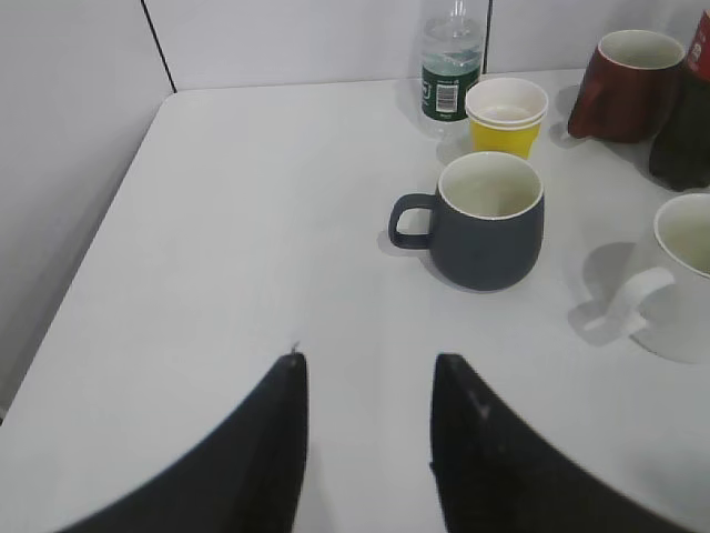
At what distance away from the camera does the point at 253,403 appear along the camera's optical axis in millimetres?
94

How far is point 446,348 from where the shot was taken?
1.322 feet

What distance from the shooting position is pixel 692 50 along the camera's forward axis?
0.436m

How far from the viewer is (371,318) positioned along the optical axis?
0.428 meters

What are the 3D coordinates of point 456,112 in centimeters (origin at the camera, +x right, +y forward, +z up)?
(10.4, 56.1, 13.9)

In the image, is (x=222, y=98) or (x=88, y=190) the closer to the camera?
(x=88, y=190)

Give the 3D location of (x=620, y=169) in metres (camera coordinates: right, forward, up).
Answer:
(0.257, 0.532, 0.076)

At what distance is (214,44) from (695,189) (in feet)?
1.765

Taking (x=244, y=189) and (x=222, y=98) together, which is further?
(x=222, y=98)

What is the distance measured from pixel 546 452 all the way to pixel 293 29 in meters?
0.639

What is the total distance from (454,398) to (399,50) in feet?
2.046

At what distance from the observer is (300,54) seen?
0.665m

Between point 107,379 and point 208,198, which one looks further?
point 208,198

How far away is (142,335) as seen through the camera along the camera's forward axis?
0.432m

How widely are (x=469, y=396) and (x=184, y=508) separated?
0.165 ft

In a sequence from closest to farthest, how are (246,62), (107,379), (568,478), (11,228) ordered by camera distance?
(568,478) → (107,379) → (11,228) → (246,62)

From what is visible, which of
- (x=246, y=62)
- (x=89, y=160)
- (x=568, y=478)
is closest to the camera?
(x=568, y=478)

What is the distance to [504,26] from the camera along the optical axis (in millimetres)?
637

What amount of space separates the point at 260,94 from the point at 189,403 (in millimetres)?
419

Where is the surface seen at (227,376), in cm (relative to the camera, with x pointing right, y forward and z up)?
(-9.3, 40.0, -9.4)

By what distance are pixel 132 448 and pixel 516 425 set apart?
0.348 metres

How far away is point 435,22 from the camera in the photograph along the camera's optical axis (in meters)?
0.525

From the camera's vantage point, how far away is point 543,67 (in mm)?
672
